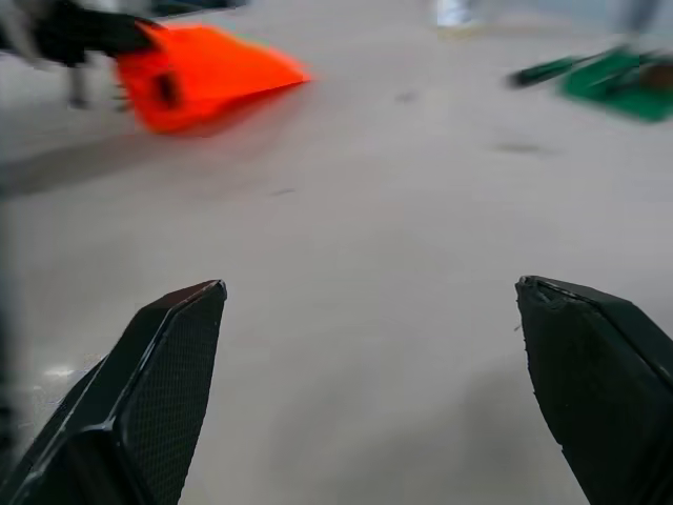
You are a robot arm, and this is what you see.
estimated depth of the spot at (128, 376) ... 6.1 centimetres
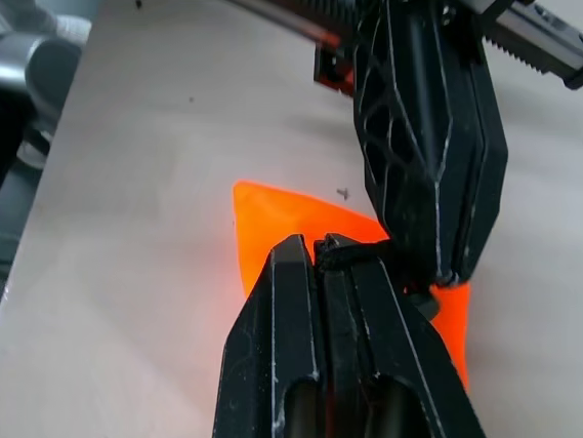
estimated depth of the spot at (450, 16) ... 10.5 centimetres
